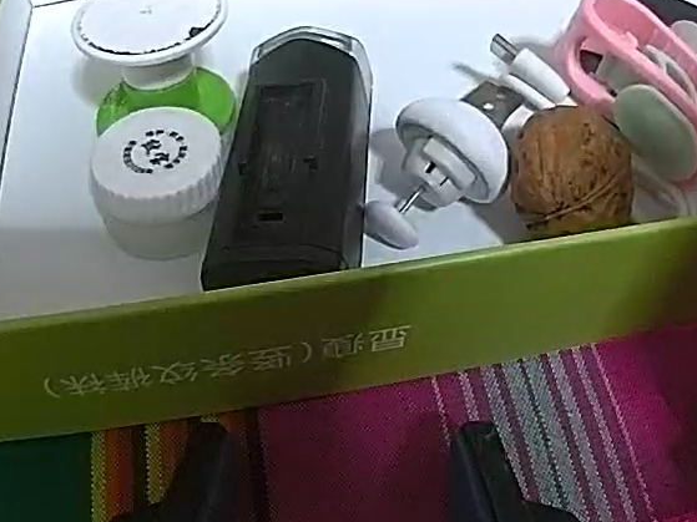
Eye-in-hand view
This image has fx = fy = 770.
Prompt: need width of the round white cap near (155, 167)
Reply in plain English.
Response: The real-world width of the round white cap near (155, 167) is close to 2.5 cm.

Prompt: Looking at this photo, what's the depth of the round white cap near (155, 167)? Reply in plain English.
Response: From the lens, the round white cap near (155, 167) is about 14.5 cm away.

